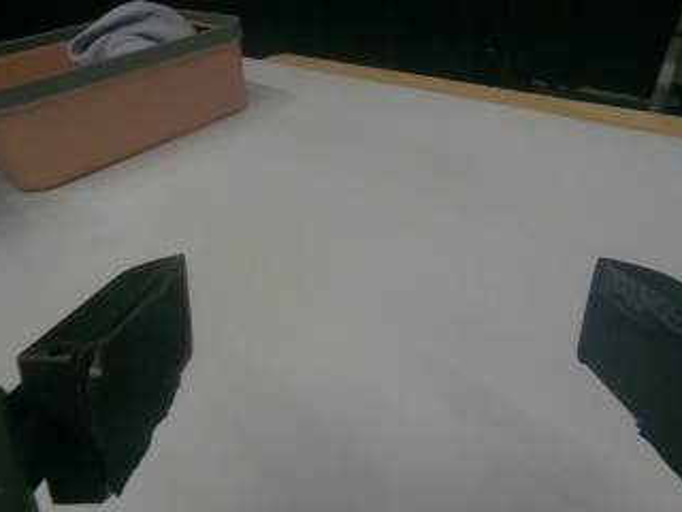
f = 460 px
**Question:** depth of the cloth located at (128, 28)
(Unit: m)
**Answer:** 0.453 m

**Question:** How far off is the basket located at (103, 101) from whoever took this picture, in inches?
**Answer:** 15.5 in

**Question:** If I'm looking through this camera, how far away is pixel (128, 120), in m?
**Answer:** 0.419 m

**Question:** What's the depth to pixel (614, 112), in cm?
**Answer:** 47.0 cm

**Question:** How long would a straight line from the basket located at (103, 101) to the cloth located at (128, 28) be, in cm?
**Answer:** 10.9 cm

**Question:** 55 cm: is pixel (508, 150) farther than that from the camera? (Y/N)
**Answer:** N

